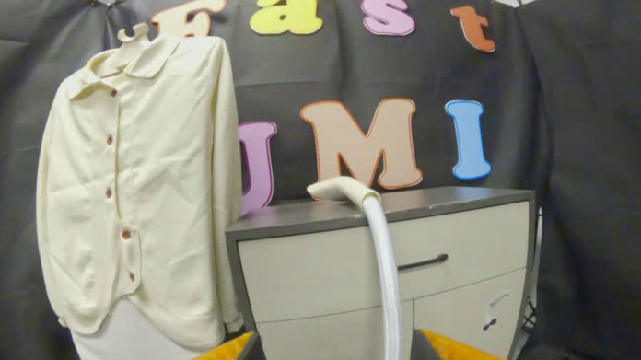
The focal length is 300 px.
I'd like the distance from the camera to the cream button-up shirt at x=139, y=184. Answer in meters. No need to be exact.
0.41 m

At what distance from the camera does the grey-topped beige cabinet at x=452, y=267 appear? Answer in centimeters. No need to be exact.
42 cm

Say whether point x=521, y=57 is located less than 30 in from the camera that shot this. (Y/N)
N

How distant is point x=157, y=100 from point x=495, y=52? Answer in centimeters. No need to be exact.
113 cm

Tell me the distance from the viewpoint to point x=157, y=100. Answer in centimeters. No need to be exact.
44 cm

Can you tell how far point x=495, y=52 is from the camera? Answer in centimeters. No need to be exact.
93 cm

